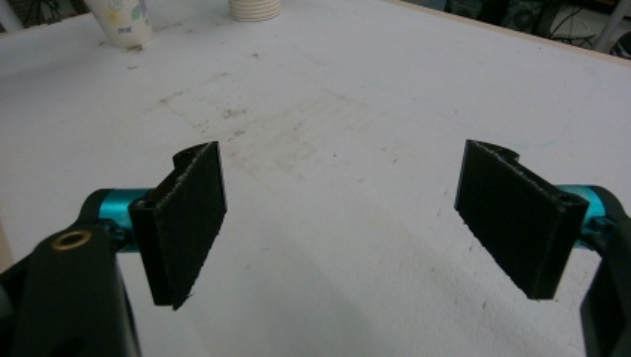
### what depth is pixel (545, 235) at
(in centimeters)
7.3

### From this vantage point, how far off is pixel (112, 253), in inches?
2.4

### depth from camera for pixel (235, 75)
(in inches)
13.3

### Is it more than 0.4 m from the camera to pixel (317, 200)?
no

